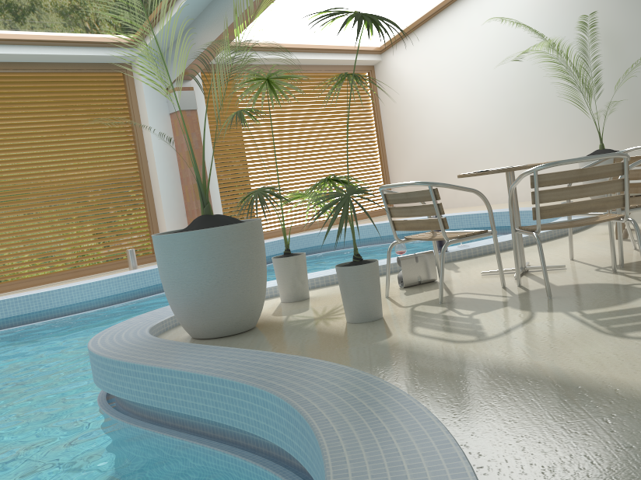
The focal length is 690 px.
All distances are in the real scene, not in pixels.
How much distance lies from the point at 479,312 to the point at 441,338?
1.70 feet

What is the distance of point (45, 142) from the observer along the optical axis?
31.5ft

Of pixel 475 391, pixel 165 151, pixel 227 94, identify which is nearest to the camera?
pixel 475 391

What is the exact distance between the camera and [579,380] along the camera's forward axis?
2364 mm

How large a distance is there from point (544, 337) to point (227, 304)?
1.75m

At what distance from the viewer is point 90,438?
333 centimetres

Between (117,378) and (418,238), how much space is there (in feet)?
6.78

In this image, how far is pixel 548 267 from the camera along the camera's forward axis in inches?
183

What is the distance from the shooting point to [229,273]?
387 cm

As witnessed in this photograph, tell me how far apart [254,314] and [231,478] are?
152 cm

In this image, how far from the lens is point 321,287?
5.38 metres

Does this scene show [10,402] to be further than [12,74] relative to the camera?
No

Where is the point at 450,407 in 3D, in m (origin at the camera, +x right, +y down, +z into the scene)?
(0.43, 0.56, 2.29)

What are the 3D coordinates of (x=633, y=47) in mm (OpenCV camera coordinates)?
(4590, -2823, 10150)

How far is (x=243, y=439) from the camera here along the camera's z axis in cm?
294

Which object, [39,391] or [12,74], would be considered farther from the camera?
[12,74]

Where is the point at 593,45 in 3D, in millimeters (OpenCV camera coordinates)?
(3952, -2816, 10002)

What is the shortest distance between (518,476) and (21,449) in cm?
255

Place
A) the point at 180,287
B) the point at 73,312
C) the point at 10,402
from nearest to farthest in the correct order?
1. the point at 180,287
2. the point at 10,402
3. the point at 73,312

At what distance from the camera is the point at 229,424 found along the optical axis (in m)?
2.81

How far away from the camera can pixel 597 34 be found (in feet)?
34.4

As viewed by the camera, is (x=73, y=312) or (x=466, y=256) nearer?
(x=466, y=256)

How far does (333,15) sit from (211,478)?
2.25 meters
